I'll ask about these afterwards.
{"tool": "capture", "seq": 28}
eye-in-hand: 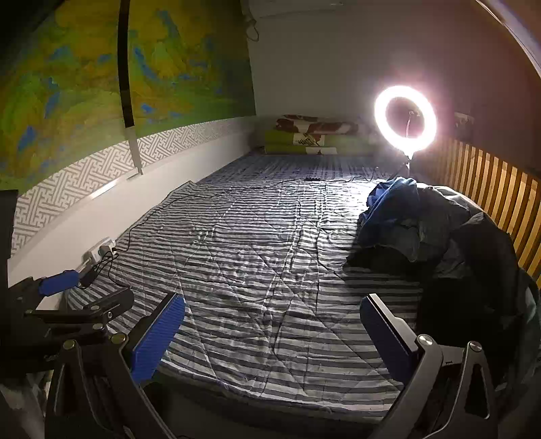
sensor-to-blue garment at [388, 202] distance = 415 mm
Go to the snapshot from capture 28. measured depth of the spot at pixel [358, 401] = 200 mm
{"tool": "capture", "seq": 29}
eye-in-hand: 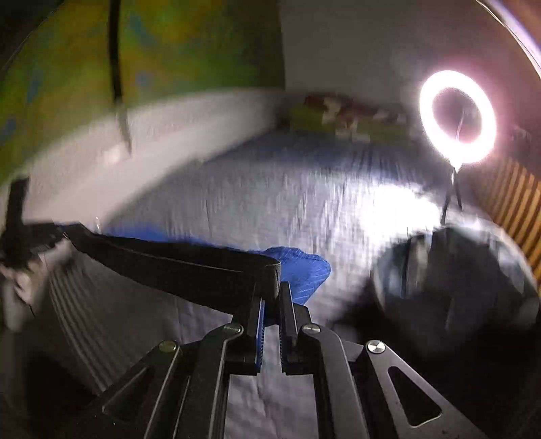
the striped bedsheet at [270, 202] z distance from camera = 602 mm
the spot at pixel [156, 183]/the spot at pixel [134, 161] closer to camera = the spot at pixel [134, 161]
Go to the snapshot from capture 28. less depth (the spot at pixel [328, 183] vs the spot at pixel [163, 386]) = the spot at pixel [163, 386]
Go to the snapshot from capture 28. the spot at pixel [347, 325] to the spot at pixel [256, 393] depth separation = 92 mm
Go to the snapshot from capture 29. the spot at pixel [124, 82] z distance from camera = 452 mm
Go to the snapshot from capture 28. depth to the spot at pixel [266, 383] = 248 mm
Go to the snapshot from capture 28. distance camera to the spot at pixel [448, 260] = 270 mm
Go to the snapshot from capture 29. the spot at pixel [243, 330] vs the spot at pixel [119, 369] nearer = the spot at pixel [243, 330]
